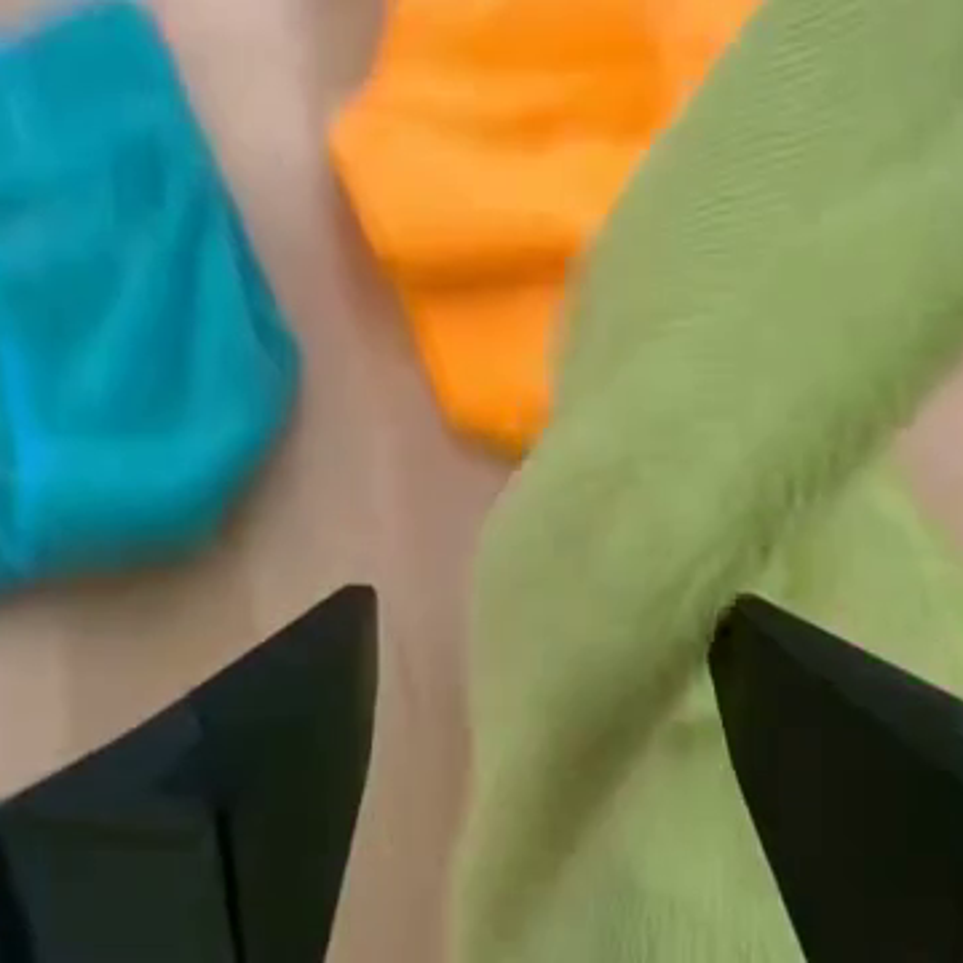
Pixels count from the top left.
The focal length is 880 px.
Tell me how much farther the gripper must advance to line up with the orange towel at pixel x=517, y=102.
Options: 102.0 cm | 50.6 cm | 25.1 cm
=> 25.1 cm
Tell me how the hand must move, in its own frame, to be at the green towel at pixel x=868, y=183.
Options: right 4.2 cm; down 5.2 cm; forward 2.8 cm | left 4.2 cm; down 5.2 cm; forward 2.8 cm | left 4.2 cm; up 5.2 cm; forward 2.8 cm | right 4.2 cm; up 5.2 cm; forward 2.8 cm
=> right 4.2 cm; up 5.2 cm; forward 2.8 cm
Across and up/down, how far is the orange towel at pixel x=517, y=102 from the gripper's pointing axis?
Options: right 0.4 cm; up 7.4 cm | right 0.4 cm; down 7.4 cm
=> right 0.4 cm; up 7.4 cm
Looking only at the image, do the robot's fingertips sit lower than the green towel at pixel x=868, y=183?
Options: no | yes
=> yes
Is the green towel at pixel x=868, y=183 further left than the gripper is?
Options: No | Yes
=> No
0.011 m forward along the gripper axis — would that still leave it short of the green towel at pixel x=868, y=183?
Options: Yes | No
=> Yes
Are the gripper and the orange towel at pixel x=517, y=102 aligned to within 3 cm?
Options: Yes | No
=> No
